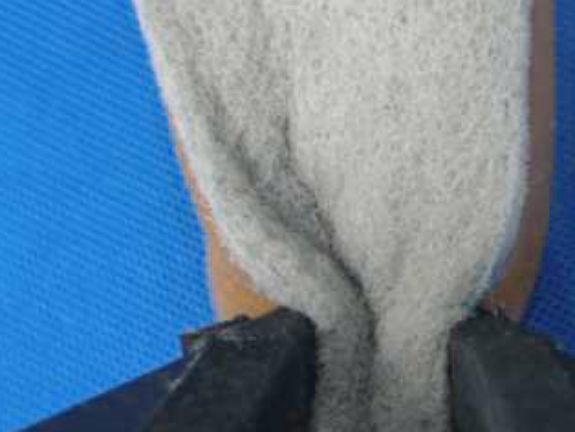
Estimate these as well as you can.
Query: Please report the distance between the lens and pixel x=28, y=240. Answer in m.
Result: 0.190 m or so.
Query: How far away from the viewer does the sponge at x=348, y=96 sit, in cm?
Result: Depth: 15.6 cm.
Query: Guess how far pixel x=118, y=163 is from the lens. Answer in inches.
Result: I'd estimate 7.4 in.
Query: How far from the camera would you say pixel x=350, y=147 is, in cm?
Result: About 15.6 cm from the camera.
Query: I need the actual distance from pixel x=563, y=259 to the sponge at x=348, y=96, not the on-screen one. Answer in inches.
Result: Estimated: 1.7 in.
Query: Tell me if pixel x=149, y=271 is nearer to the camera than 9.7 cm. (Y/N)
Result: N
